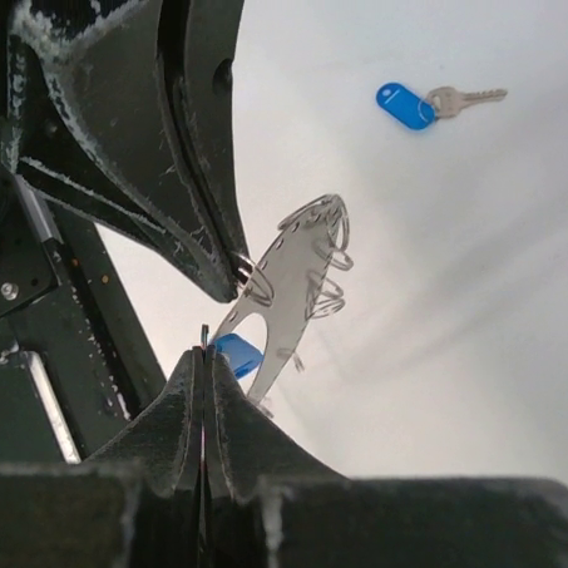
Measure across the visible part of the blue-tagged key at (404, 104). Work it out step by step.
True size ≈ 4.6 cm
Opposite edges: (381, 88), (429, 123)
Apparent size = √((429 − 381)² + (123 − 88)²) = 59 px
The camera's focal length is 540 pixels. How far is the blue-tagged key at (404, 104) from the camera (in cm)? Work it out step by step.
Depth = focal length × true size ÷ apparent size = 540 × 4.6 ÷ 59 = 42.1 cm
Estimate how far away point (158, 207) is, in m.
0.14
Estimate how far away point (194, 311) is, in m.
0.41
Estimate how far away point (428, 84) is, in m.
0.40
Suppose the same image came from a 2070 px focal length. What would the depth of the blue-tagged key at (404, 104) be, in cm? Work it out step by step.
Depth = focal length × true size ÷ apparent size = 2070 × 4.6 ÷ 59 = 161.4 cm
